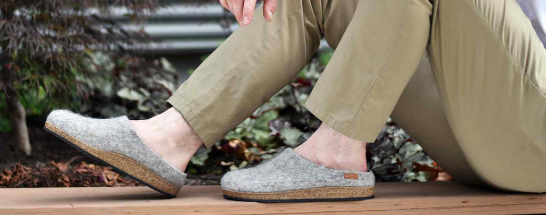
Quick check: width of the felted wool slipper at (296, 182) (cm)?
Looks like 8.8 centimeters.
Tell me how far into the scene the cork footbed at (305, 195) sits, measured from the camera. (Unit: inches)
Roughly 60.5 inches.
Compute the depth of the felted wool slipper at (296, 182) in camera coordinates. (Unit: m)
It's 1.526 meters away.
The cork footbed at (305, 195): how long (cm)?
28.0 centimeters or so.
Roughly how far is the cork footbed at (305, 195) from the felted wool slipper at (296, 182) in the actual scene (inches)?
approx 1.2 inches
